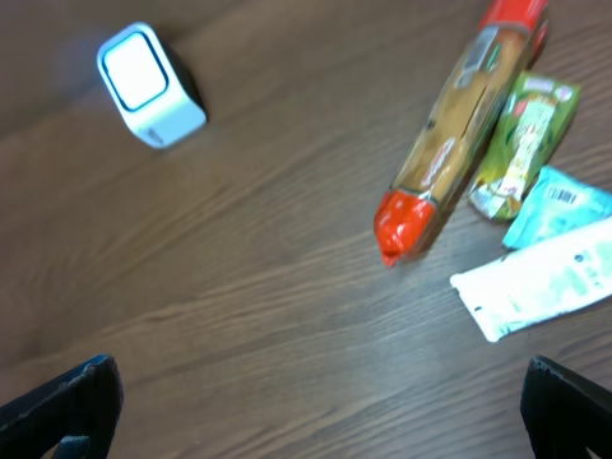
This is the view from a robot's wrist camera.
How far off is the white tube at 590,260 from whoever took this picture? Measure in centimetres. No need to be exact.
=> Approximately 34 cm.
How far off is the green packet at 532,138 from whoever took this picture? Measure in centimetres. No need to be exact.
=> Approximately 36 cm.
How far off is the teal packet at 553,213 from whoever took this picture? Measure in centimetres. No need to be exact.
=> Approximately 37 cm.
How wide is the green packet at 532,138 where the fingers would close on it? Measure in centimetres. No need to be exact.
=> Approximately 5 cm.
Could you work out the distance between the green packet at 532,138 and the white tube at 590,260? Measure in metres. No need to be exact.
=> Approximately 0.11 m.
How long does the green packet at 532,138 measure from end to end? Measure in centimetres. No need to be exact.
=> Approximately 14 cm.
